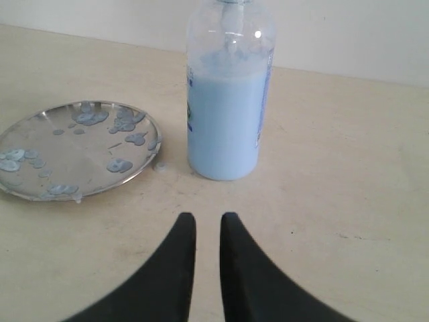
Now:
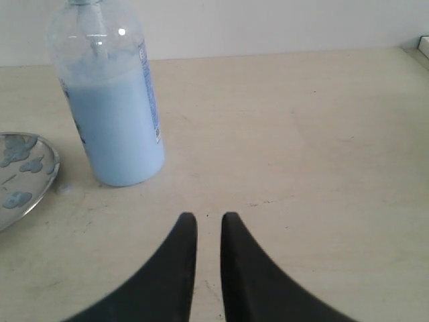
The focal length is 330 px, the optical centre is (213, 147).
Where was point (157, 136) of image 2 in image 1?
[257, 141]
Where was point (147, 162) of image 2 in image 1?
[242, 163]
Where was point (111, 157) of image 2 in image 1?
[211, 149]
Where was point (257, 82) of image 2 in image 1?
[364, 108]
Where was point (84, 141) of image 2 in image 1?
[190, 129]
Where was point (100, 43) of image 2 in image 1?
[234, 41]
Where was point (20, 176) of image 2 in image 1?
[124, 145]
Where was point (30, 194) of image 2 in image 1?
[131, 164]
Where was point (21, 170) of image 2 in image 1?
[126, 140]
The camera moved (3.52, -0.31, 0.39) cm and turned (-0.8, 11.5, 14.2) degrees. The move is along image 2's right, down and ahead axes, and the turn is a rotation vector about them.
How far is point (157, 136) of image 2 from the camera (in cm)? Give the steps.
In image 1: (257, 141)
Lens distortion: small
With the camera's turn undone = (257, 141) rotated by (0.8, -11.5, -14.2) degrees = (188, 134)
Shift in x = 188 - 157 = 31 px
Pixels from centre = 188 - 213 = -25 px
Depth = (focal length * move right - pixels from centre * move ahead) / shift = (330 * 3.52 - (-25) * 0.39) / 31 = (1161.6 - (-9.75)) / 31 = 1171.35 / 31 = 37.8 cm
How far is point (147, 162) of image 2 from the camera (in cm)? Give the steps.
In image 1: (242, 163)
Lens distortion: small
With the camera's turn undone = (242, 163) rotated by (0.8, -11.5, -14.2) degrees = (179, 159)
Shift in x = 179 - 147 = 32 px
Pixels from centre = 179 - 213 = -34 px
Depth = (focal length * move right - pixels from centre * move ahead) / shift = (330 * 3.52 - (-34) * 0.39) / 32 = (1161.6 - (-13.26)) / 32 = 1174.86 / 32 = 36.7 cm
